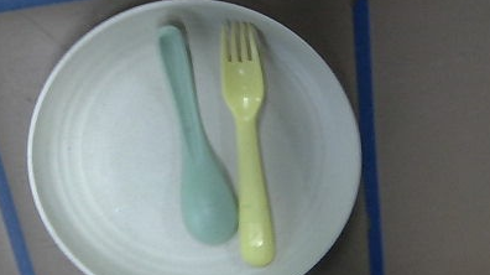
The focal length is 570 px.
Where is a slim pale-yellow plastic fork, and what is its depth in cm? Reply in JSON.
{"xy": [240, 47], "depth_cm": 33.9}
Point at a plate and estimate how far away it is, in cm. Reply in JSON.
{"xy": [103, 143], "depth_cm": 36.5}
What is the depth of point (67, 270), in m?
0.398
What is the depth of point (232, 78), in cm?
34.5
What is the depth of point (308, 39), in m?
0.354
